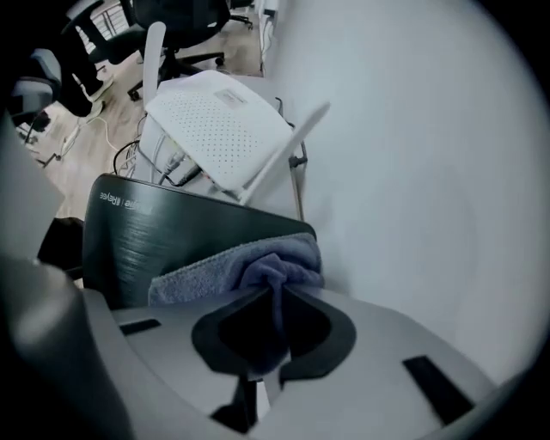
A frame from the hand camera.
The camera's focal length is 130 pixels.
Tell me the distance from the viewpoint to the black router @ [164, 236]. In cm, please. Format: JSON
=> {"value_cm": 8.9}
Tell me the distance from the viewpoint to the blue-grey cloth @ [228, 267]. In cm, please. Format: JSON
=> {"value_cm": 11.0}
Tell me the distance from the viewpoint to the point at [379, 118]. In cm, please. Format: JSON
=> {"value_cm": 8.5}
